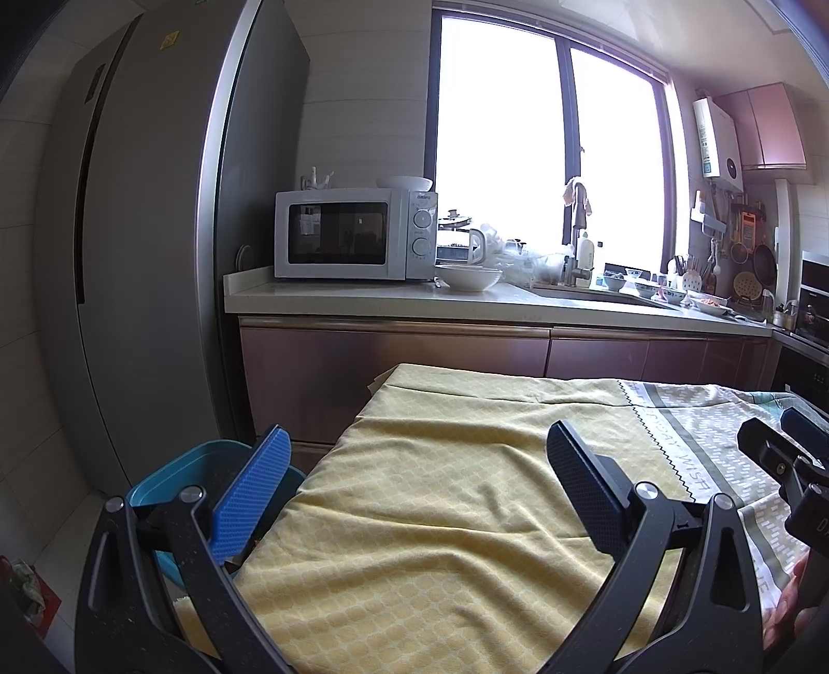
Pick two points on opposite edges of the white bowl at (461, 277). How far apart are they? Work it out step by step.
Actual span ≈ 15.4 cm
Opposite edges: (439, 277), (498, 280)
Span in pixels = sqrt((498 - 439)^2 + (280 - 277)^2) = 59 px
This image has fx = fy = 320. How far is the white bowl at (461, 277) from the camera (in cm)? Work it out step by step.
Depth = focal length * actual span / span in pixels = 320 * 15.4 / 59 = 83.5 cm
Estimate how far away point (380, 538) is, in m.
0.19
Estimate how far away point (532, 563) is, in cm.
16.1
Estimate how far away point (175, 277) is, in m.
0.51
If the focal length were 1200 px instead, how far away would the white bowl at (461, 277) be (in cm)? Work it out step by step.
Depth = focal length * actual span / span in pixels = 1200 * 15.4 / 59 = 313.2 cm
